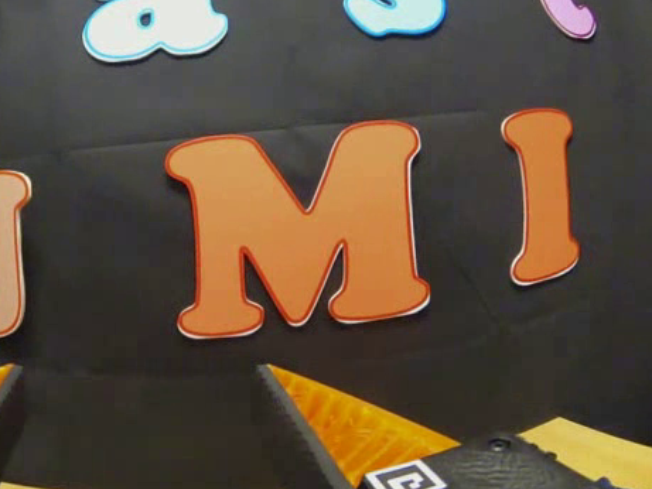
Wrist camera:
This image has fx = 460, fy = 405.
The distance between the lens and the surface at 385,267 is 25.9 in.
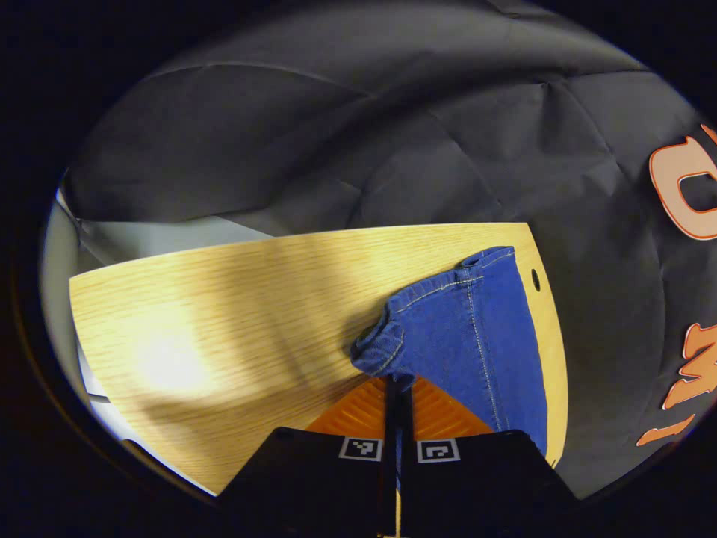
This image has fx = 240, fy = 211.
The distance between the lens and the surface at 336,214 is 30.9 in.
